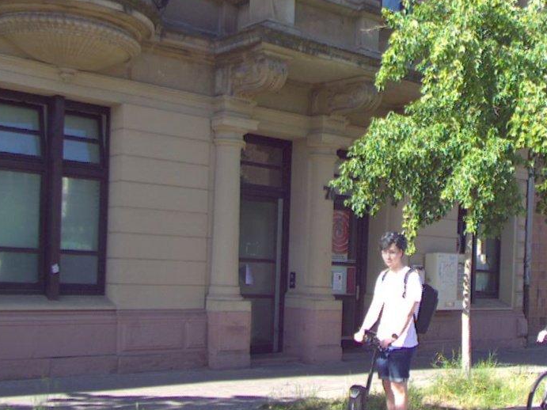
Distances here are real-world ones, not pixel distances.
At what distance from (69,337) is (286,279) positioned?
4082 millimetres

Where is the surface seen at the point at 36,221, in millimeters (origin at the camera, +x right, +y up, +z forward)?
(-3123, -212, 10413)

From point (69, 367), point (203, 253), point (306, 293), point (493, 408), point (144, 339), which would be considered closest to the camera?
point (493, 408)

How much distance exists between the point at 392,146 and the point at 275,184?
3.32 m

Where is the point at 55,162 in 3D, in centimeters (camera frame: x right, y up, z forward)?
(-280, 51, 1020)

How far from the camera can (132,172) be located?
10682mm

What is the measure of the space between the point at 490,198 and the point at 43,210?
5.67m

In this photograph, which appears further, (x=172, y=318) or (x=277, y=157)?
(x=277, y=157)

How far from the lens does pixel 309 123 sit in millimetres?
12754

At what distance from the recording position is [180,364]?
428 inches

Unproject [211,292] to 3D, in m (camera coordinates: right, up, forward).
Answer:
(-0.89, -1.23, 11.33)

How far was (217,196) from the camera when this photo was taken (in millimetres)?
11528

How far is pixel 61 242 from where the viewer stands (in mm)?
10520

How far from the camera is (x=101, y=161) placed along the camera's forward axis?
1086 cm

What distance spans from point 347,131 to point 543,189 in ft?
11.2

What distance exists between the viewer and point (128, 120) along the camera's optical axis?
1070cm

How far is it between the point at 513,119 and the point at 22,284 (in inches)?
251

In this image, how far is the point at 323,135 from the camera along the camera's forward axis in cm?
1253

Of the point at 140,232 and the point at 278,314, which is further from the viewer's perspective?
the point at 278,314

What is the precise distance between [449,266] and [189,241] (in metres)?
5.49

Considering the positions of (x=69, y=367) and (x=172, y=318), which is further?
(x=172, y=318)

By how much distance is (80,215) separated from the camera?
1081 centimetres

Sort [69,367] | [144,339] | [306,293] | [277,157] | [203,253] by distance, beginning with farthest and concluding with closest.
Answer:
[277,157] → [306,293] → [203,253] → [144,339] → [69,367]
